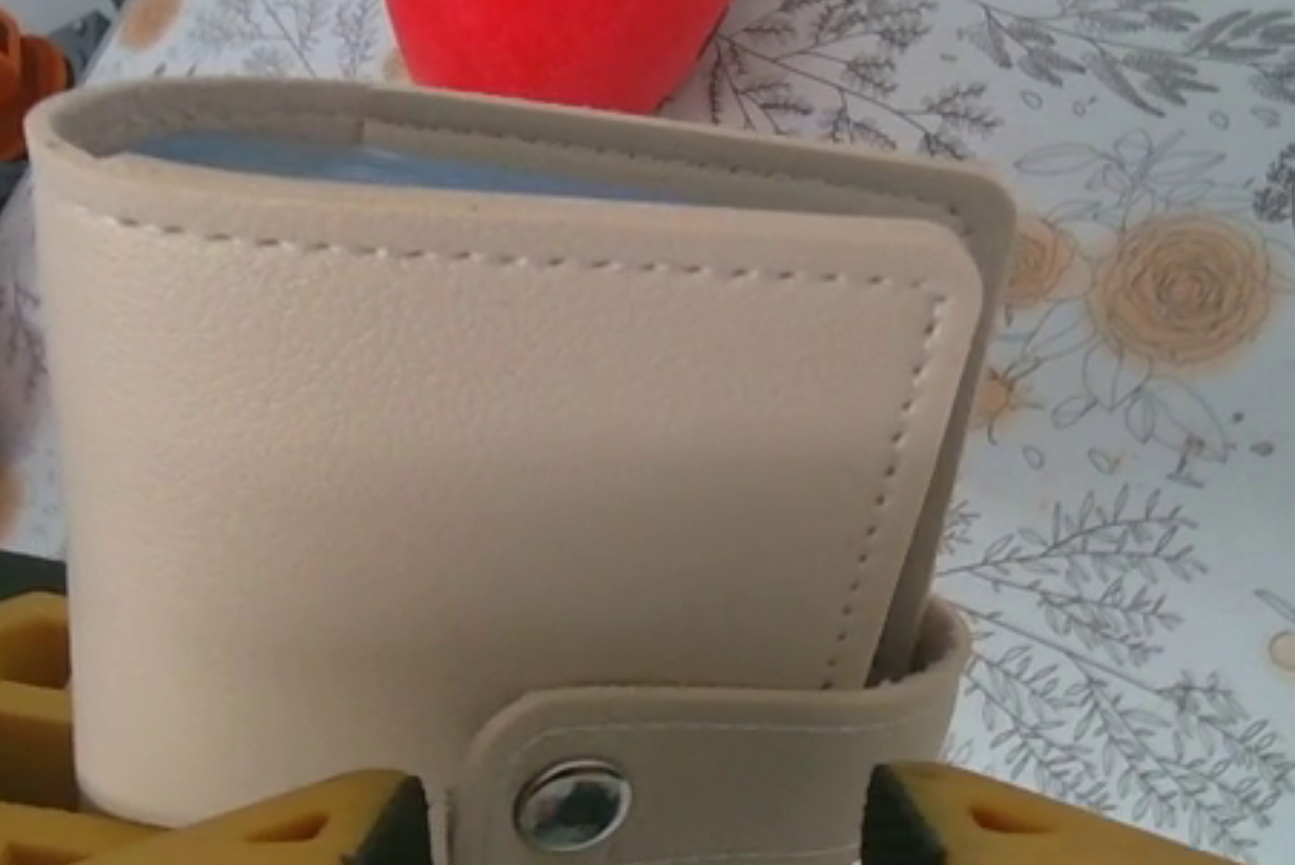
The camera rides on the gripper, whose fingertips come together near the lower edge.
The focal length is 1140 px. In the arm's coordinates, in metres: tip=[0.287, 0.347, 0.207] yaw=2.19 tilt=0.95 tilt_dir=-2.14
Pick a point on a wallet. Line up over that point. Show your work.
Wallet: pixel (498, 504)
Where the gripper would land: (671, 826)
Error right in the picture ≈ 0.001 m
Error up in the picture ≈ 0.020 m
Picture right, in the arm's axes = (cos(yaw), sin(yaw)) = (cos(2.19), sin(2.19)) = (-0.580, 0.814)
Picture up, in the arm's axes = (-sin(yaw), cos(yaw)) = (-0.814, -0.580)
Move = error right × picture right + error up × picture up = 0.001 × (-0.580, 0.814) + 0.020 × (-0.814, -0.580) = (-0.017, -0.011) m
Target = tip + move = (0.287, 0.347) + (-0.017, -0.011) = (0.270, 0.336) m
Distance to move = √((-0.017)² + (-0.011)²) = 0.02025 m
Lined up already (within 0.02 m)? 0.02025 ≥ 0.02, so no
